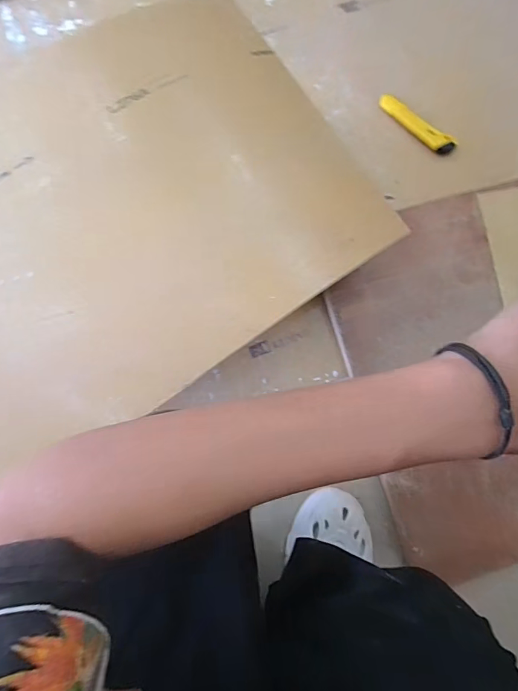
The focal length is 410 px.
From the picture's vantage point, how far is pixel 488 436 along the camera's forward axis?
0.625ft

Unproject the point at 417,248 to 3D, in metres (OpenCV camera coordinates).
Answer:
(0.243, -0.149, 0.634)

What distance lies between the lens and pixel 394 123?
69.6 centimetres

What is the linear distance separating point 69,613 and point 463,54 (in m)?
0.984

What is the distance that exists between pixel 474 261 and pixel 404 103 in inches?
12.05

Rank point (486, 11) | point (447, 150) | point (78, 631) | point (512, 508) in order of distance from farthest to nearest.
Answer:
point (486, 11) → point (447, 150) → point (512, 508) → point (78, 631)

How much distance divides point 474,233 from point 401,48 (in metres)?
0.374

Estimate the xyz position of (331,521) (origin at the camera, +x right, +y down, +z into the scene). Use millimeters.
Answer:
(100, 241, 566)

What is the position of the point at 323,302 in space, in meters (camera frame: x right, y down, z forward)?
(0.101, -0.067, 0.640)

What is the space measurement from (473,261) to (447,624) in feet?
1.727

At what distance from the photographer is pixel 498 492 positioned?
609mm

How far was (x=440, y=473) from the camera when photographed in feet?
1.996

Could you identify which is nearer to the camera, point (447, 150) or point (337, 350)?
point (337, 350)

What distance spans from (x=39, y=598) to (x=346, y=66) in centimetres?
83.8

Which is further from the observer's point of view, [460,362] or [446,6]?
[446,6]

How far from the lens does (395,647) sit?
0.915 ft

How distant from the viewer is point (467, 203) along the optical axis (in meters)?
0.646

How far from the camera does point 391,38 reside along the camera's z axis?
28.83 inches

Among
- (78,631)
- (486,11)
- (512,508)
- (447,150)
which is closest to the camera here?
(78,631)

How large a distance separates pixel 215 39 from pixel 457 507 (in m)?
0.714

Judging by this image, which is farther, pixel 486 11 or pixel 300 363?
pixel 486 11

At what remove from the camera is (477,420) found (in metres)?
0.191

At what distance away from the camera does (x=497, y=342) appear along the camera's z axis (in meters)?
0.202
